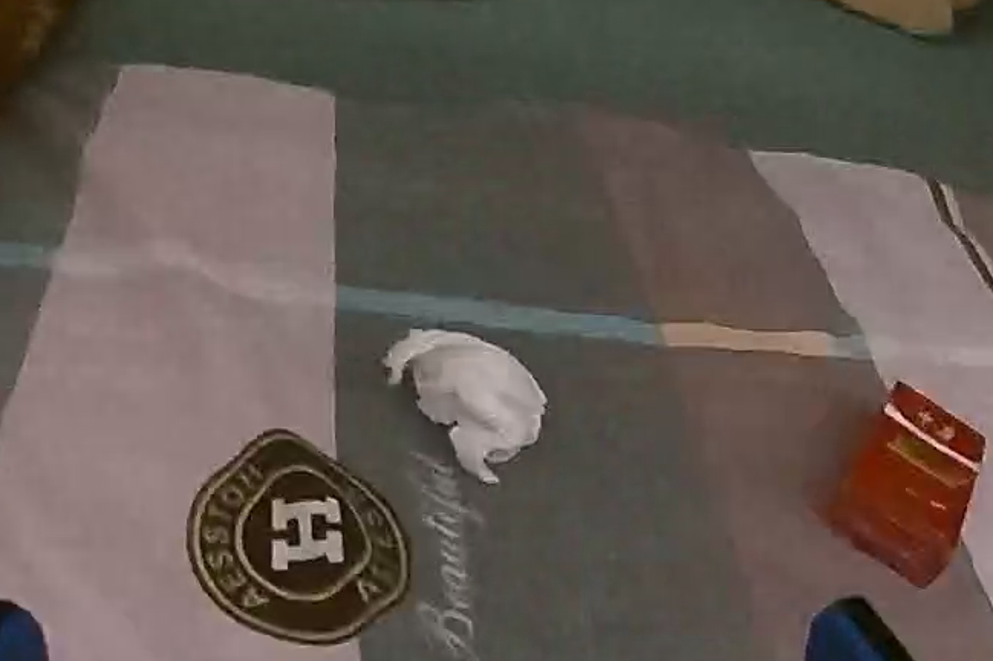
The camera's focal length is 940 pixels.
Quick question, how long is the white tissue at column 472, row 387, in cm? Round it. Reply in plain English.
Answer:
A ruler laid along the white tissue at column 472, row 387 would read about 6 centimeters.
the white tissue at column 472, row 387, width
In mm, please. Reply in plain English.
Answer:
The breadth of the white tissue at column 472, row 387 is about 37 millimeters.
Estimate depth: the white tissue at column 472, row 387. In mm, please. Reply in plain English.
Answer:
The white tissue at column 472, row 387 lies at roughly 346 millimeters from the camera.
